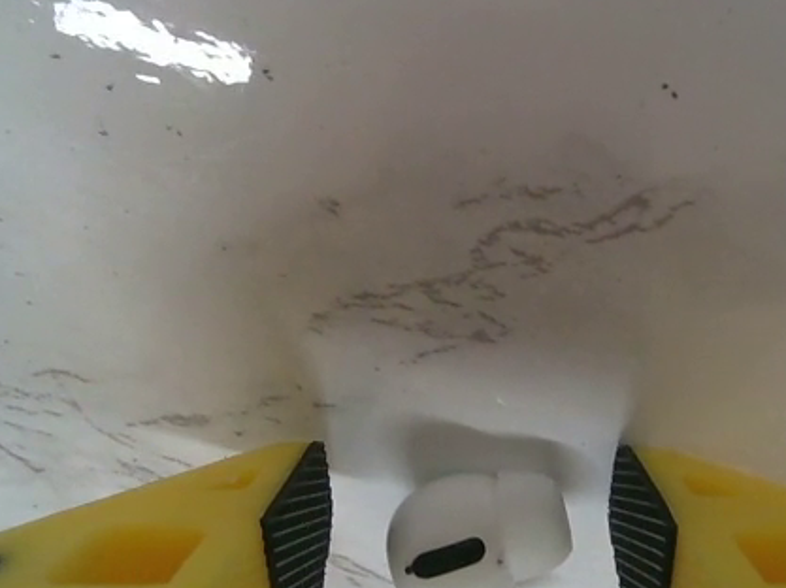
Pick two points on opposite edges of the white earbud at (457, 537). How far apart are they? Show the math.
Physical size ≈ 2.0 cm
Edges: (392, 519), (557, 565)
Size in the image = √((557 - 392)² + (565 - 519)²) = 171 px
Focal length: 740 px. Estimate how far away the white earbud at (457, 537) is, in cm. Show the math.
Distance = focal length · physical size / size in the image = 740 · 2.0 / 171 = 8.7 cm
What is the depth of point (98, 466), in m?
0.100
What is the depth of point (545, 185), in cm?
6.9
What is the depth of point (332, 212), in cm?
7.4
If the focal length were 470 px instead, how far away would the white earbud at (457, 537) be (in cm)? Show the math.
Distance = focal length · physical size / size in the image = 470 · 2.0 / 171 = 5.5 cm
